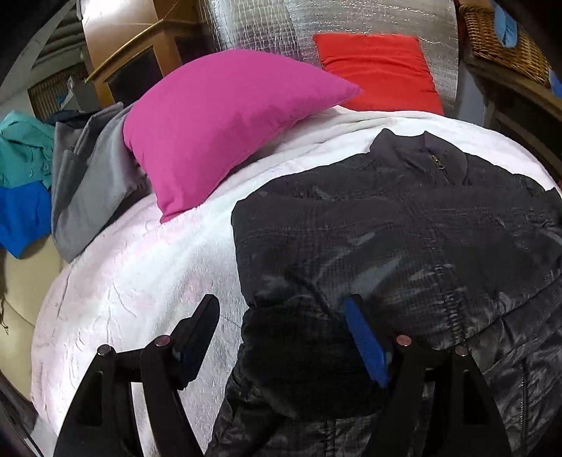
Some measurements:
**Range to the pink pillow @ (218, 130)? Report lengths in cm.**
I'd estimate 25.3 cm.

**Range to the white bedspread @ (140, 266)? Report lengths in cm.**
I'd estimate 23.3 cm.

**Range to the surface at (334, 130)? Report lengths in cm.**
I'd estimate 35.1 cm.

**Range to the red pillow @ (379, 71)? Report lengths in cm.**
I'd estimate 45.5 cm.

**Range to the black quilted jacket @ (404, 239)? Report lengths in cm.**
I'd estimate 13.1 cm.

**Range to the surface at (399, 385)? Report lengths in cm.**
I'd estimate 4.8 cm.

